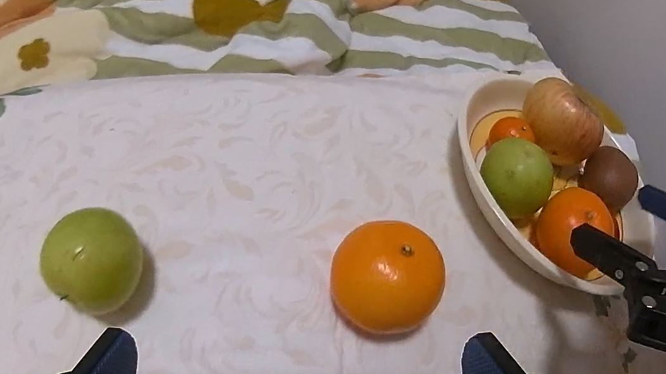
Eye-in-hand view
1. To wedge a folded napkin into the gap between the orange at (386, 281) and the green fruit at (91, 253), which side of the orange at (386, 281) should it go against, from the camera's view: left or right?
left
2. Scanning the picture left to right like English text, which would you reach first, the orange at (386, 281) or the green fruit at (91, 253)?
the green fruit
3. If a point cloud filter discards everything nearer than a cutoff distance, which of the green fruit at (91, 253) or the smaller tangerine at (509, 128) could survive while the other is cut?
the smaller tangerine
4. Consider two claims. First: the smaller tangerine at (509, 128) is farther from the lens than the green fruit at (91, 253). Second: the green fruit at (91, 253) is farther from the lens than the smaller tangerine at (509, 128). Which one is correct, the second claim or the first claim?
the first claim
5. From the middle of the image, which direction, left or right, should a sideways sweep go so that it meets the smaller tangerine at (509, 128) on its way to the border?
right
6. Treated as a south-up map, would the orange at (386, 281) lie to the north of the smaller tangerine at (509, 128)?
yes
